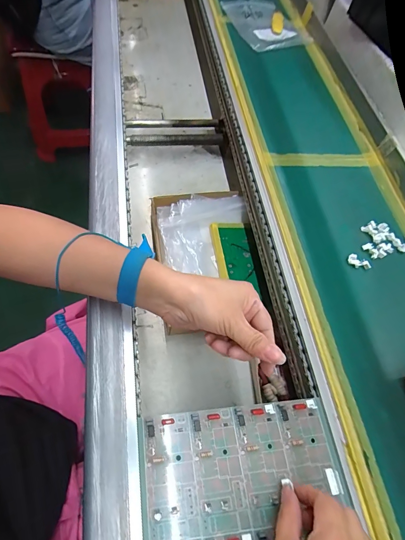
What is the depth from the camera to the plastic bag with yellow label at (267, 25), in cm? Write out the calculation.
Opposite edges: (221, 4), (303, 43)
True size across the line of sight ≈ 17.8 cm
Apparent size = √((303 - 221)² + (43 - 4)²) = 91 px
Focal length ≈ 310 px
Depth = focal length · true size / apparent size = 310 · 17.8 / 91 = 60.6 cm
